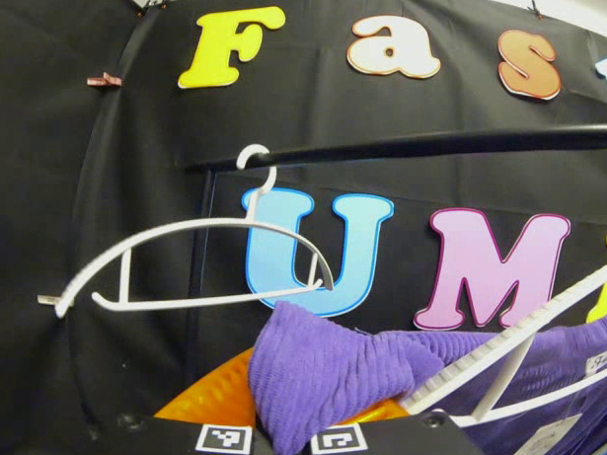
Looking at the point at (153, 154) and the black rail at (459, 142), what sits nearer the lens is the black rail at (459, 142).
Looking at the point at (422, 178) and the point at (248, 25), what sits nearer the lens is the point at (422, 178).
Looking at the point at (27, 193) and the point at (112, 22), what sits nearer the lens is the point at (27, 193).
